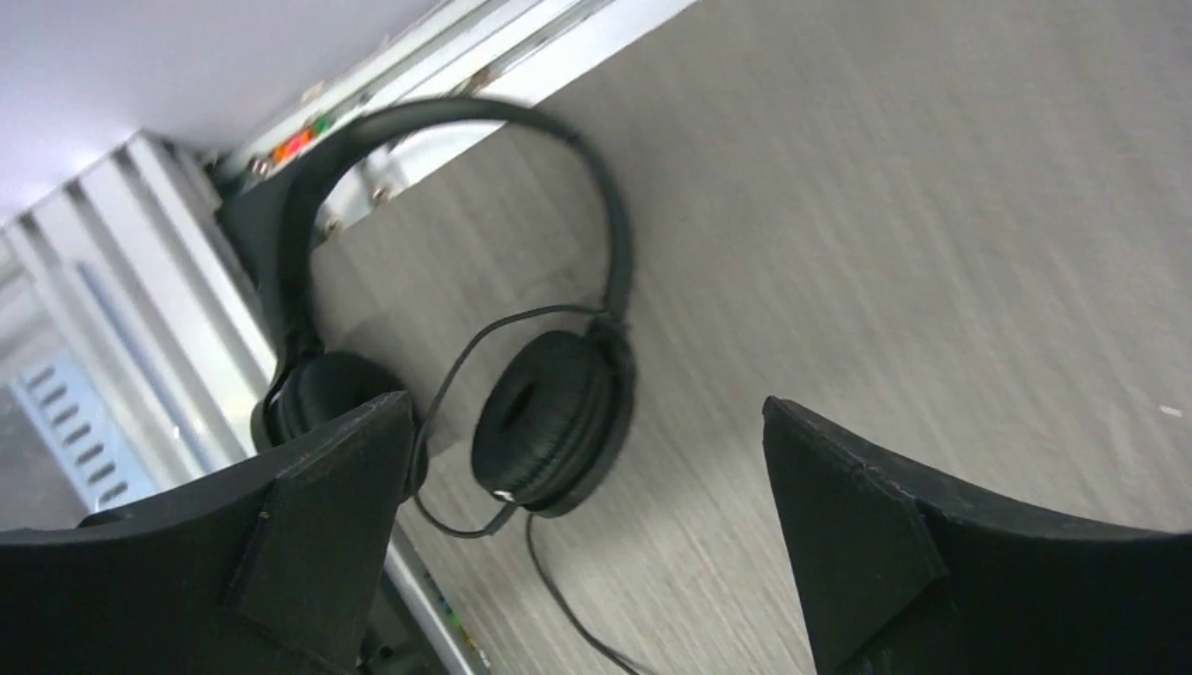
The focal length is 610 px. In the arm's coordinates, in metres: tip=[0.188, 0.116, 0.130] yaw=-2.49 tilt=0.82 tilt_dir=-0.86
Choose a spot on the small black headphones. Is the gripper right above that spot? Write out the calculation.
Small black headphones: at (553, 425)
Going straight down, the gripper lands at: (601, 382)
Gap right in the picture ≈ -0.015 m
Gap up in the picture ≈ -0.013 m
Picture right, in the arm's axes = (cos(yaw), sin(yaw)) = (cos(-2.49), sin(-2.49)) = (-0.795, -0.606)
Picture up, in the arm's axes = (-sin(yaw), cos(yaw)) = (0.606, -0.795)
Move = gap right × picture right + gap up × picture up = -0.015 × (-0.795, -0.606) + (-0.013) × (0.606, -0.795) = (0.004, 0.019) m
Target = tip + move = (0.188, 0.116) + (0.004, 0.019) = (0.192, 0.135) m
Length of the move = √(0.004² + 0.019²) = 0.019 m
Lined up (within 0.02 m)? 0.019 < 0.02, so yes
